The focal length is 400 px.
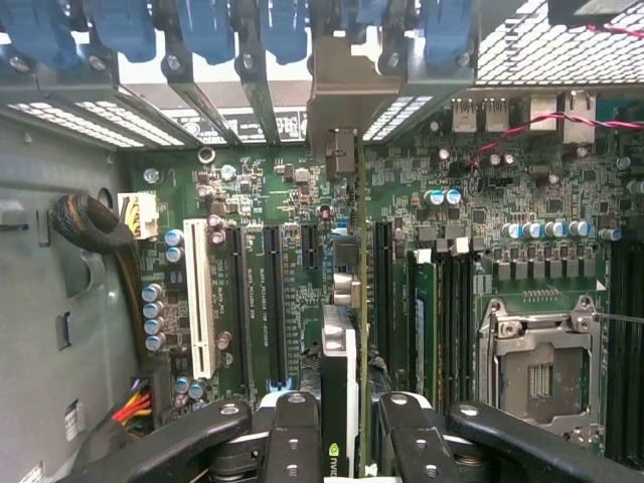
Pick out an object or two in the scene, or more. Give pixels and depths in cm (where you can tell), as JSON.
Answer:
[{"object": "gpu", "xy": [340, 362]}, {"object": "blue clips", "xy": [131, 25], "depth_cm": 9.5}, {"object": "CPU socket", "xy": [538, 367], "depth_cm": 23.5}]

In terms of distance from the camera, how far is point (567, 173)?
229 millimetres

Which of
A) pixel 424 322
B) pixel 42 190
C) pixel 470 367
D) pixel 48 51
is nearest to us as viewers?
pixel 48 51

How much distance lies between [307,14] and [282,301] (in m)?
0.152

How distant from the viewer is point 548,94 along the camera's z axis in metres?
0.196

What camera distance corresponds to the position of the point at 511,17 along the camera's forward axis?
117mm

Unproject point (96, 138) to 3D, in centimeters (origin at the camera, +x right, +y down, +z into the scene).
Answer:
(-10.1, -4.8, 17.6)

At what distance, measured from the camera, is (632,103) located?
0.719ft

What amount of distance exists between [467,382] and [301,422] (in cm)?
17.3

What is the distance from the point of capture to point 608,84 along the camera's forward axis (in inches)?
7.54

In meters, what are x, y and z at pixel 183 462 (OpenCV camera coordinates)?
(-0.028, 0.044, 0.079)

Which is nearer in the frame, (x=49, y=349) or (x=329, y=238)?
(x=49, y=349)

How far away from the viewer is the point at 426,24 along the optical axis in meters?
0.102

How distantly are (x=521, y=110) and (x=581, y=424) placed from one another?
0.191 m

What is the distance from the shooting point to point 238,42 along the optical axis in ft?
0.349

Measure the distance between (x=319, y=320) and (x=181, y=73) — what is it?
154 mm

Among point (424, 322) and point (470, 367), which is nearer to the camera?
point (424, 322)

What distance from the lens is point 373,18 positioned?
10.5 centimetres
